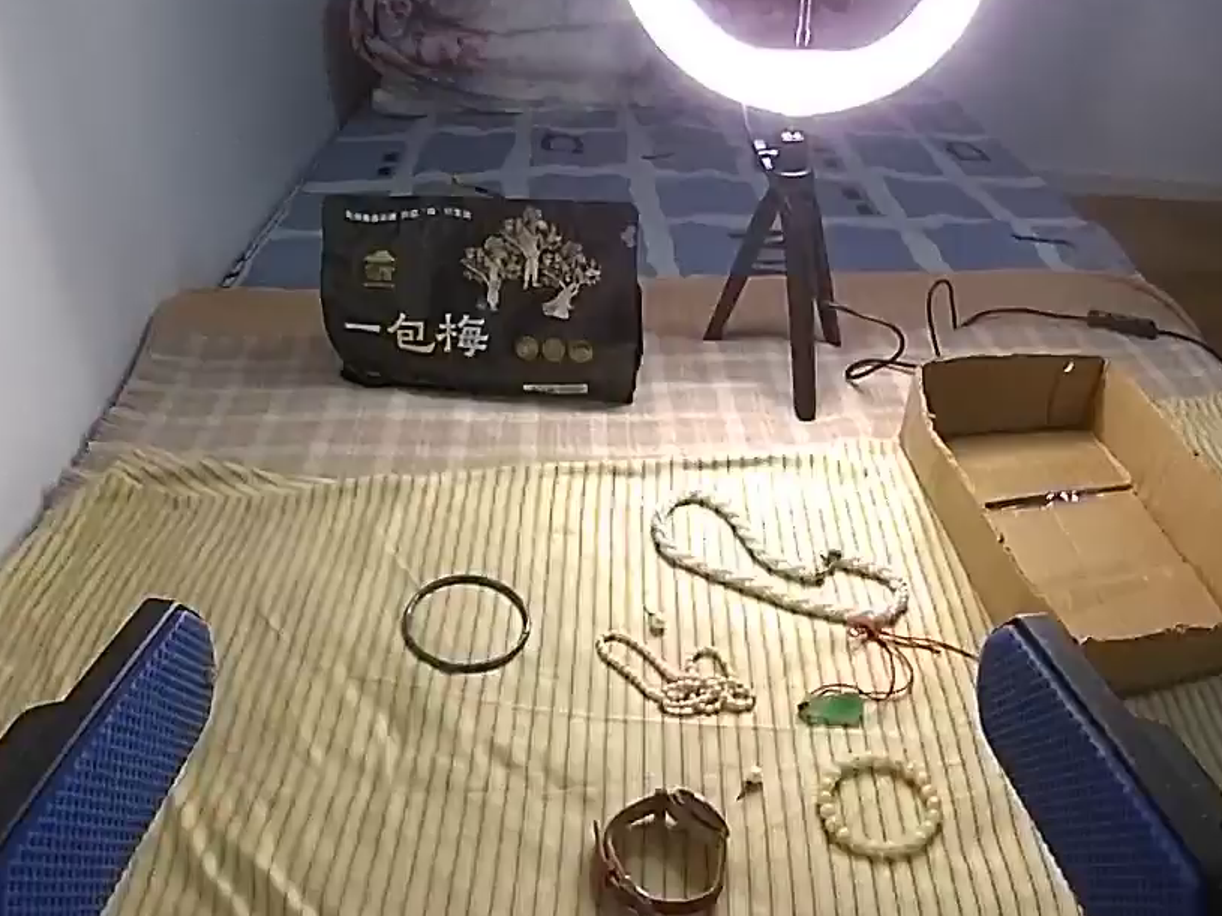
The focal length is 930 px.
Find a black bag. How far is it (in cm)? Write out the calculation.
Location: (471, 294)
Opposite edges: (321, 286), (639, 303)
Apparent size = √((639 - 321)² + (303 - 286)²) = 318 px
Real size ≈ 23.9 cm
Distance = focal length × real size / apparent size = 930 × 23.9 / 318 = 69.9 cm
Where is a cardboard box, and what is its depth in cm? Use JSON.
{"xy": [1062, 483], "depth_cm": 57.0}
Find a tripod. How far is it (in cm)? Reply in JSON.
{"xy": [787, 213], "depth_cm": 65.0}
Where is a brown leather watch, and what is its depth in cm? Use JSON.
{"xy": [678, 816], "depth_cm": 38.2}
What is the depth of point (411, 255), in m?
0.666
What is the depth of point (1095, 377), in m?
0.608
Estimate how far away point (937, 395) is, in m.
0.609
